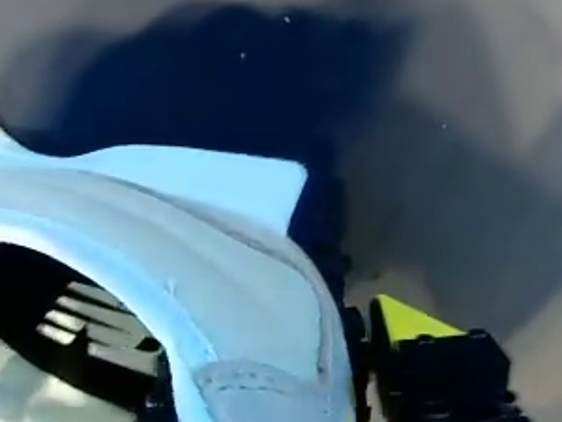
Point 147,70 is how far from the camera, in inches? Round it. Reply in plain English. The distance between the lens and point 147,70 is 5 in.
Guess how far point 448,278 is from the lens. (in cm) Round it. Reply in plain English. Point 448,278 has a depth from the camera of 17 cm.
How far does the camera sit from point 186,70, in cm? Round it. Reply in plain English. The estimated depth of point 186,70 from the camera is 14 cm.
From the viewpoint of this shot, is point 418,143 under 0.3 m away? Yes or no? Yes.
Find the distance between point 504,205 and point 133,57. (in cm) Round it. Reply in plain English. The vector from point 504,205 to point 133,57 has a length of 17 cm.
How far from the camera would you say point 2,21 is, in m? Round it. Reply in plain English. The distance between the lens and point 2,21 is 0.13 m.
